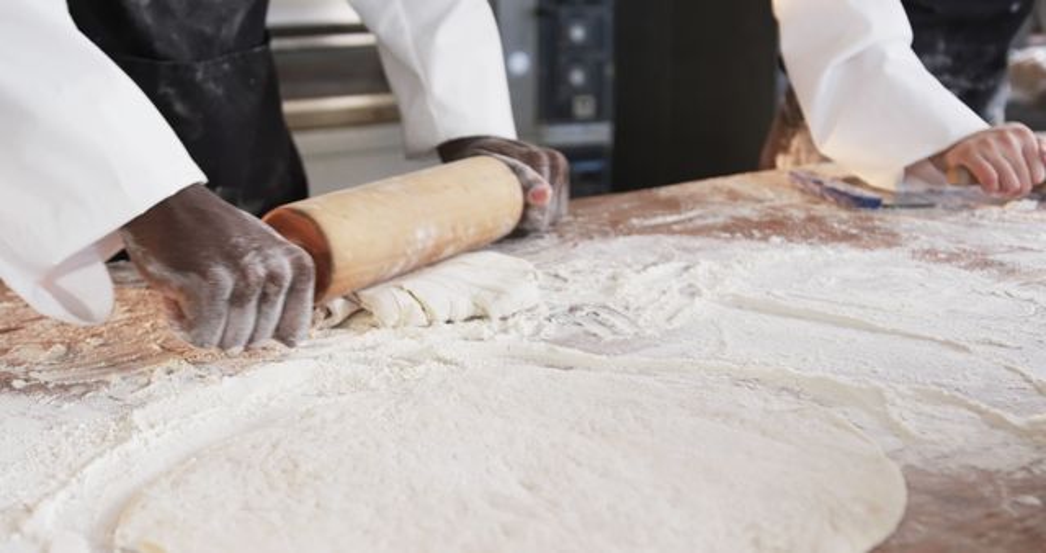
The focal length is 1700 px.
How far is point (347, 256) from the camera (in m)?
1.49
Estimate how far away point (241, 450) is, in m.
1.26
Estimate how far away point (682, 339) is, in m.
1.47
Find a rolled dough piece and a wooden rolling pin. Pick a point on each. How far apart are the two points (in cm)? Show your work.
Rolled dough piece: at (447, 293), depth ≈ 154.5 cm
Wooden rolling pin: at (401, 223), depth ≈ 157.0 cm
Gap in the image plane ≈ 7.8 cm
Depth gap = 157.0 − 154.5 = 2.5 cm
Straight-line distance = √(gap in the image plane² + depth gap²) = √(7.8² + 2.5²) = 8.2 cm
